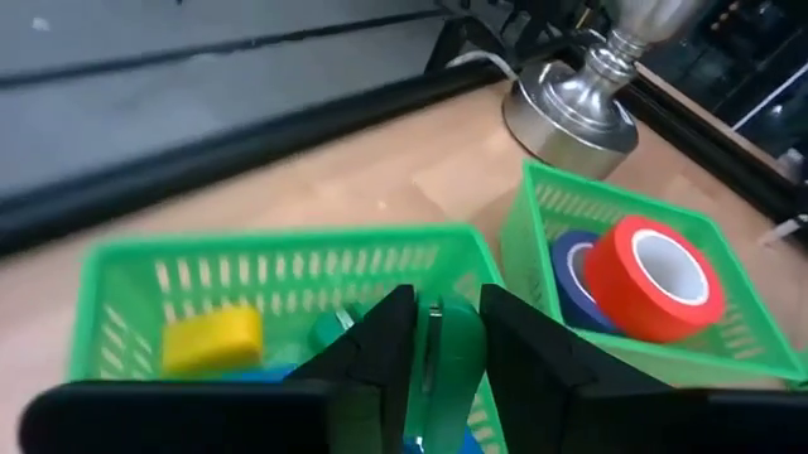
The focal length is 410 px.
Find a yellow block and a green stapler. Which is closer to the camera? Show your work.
Yellow block: pixel (216, 339), depth ≈ 15.8 cm
Green stapler: pixel (441, 341), depth ≈ 8.9 cm
Depths: 8.9 < 15.8
Answer: green stapler
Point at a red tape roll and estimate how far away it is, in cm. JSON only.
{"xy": [657, 278], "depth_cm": 19.7}
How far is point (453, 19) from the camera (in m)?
0.406
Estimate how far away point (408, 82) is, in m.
0.335
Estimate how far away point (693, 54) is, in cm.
228.3
